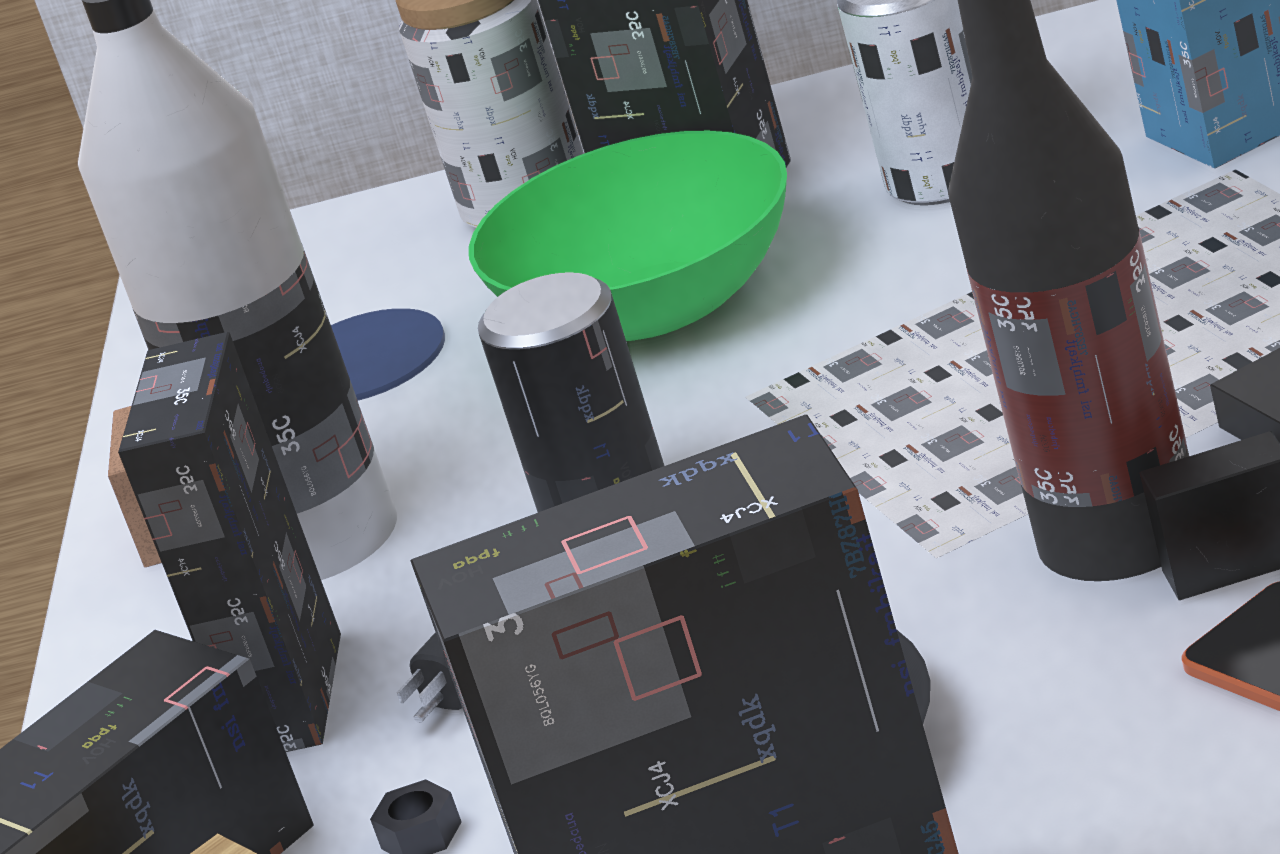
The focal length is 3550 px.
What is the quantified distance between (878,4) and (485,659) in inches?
27.77

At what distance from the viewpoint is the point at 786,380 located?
1.813 meters

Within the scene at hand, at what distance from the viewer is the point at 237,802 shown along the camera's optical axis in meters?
1.543

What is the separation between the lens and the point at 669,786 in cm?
131.5

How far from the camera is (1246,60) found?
6.140ft

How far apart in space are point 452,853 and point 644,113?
57.3cm

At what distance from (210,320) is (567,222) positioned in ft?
1.079

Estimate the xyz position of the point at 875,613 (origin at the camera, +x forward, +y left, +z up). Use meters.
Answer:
(1.305, -0.087, -0.069)

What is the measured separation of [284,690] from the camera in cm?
162.0

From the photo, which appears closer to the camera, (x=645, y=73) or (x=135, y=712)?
(x=135, y=712)

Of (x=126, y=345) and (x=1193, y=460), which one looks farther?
(x=126, y=345)

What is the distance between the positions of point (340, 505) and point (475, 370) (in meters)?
0.185

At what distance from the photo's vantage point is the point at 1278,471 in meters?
1.527

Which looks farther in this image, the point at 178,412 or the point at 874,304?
the point at 874,304

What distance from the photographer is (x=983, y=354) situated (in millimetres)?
1782

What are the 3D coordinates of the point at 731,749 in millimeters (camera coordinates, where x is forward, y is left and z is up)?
(1315, -34, -119)

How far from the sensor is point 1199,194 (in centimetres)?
186.7
